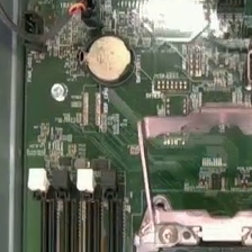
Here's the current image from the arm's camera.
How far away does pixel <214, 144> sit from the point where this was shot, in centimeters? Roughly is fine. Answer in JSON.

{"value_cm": 20}

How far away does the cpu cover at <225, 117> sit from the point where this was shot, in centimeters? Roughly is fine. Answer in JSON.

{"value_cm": 20}

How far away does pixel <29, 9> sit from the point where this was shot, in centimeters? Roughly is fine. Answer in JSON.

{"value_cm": 22}

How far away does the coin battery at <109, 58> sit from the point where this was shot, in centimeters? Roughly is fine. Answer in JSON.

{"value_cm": 20}

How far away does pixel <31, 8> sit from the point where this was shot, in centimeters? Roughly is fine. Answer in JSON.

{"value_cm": 22}

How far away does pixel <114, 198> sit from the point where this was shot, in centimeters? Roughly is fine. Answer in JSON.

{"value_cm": 20}

